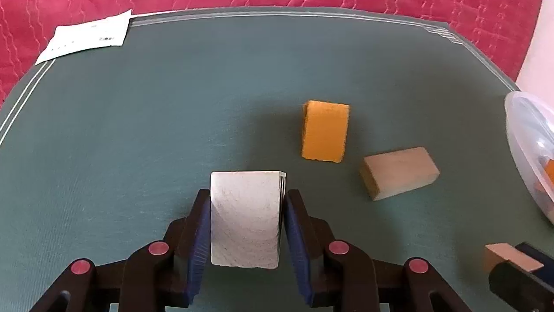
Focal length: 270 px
> Width of the orange block at (325, 131) please.
about 3.3 cm
> How far off is the orange block at (325, 131) from the green mat at (119, 152)?
about 15.5 cm
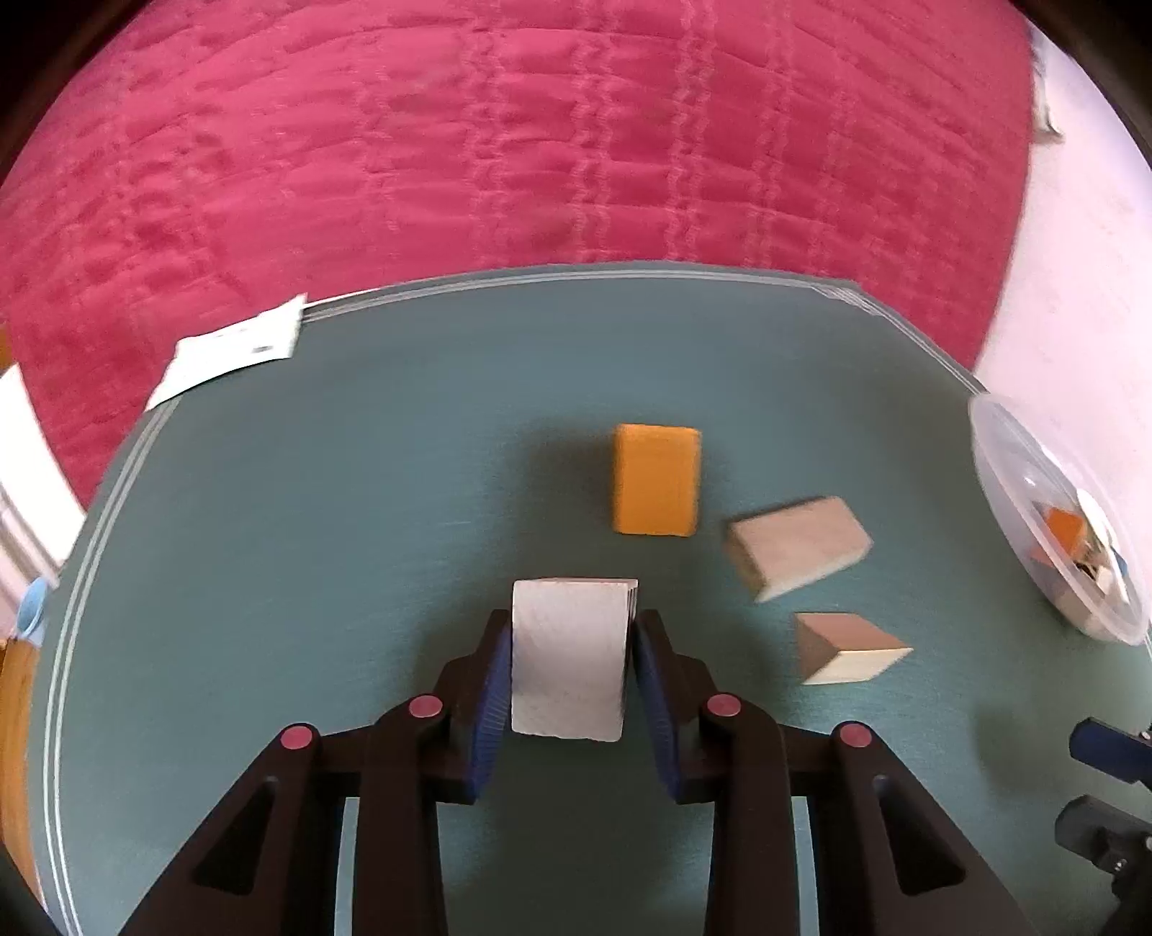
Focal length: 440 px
> How far off is the orange block at (656, 479) from the white block at (569, 659)?
about 8.2 cm
